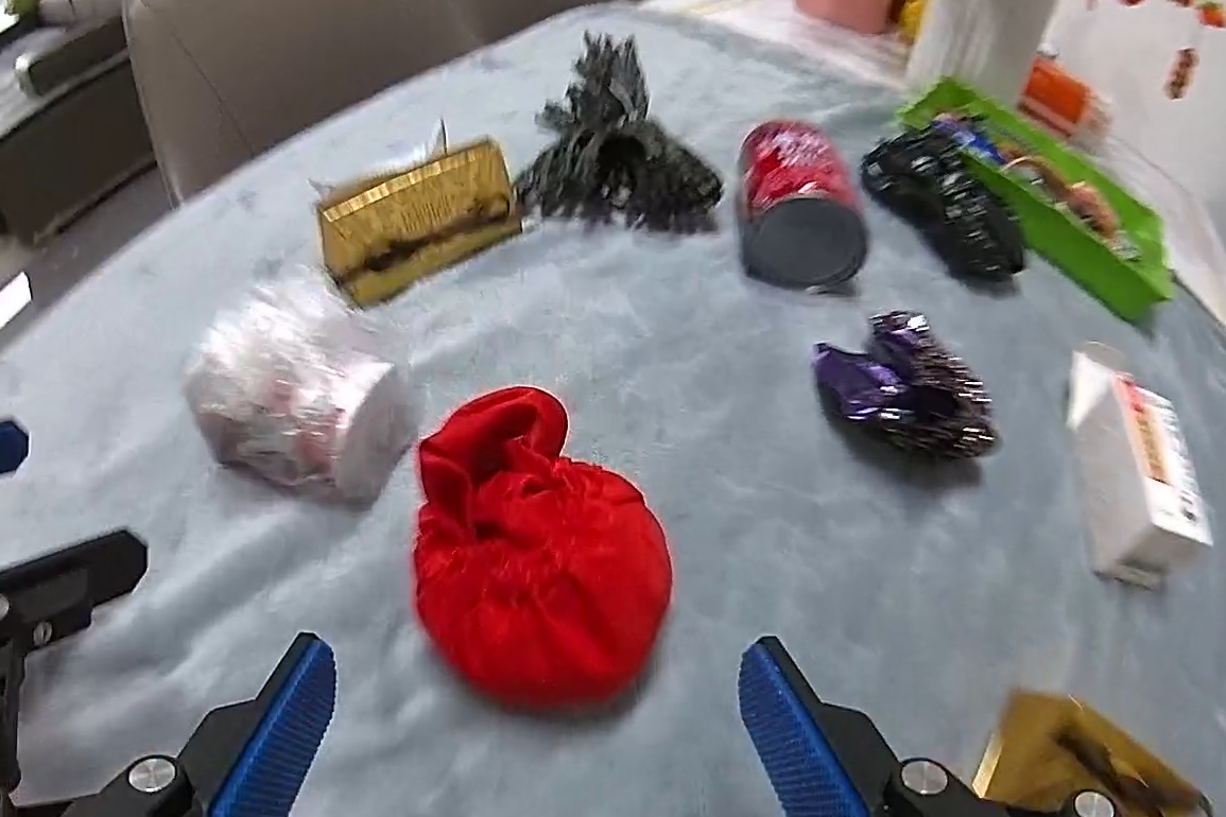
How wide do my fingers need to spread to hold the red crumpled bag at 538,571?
Looks like 8.9 cm.
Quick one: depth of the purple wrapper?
I'd estimate 23.3 cm.
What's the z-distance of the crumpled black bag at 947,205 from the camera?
Estimated at 29.8 cm.
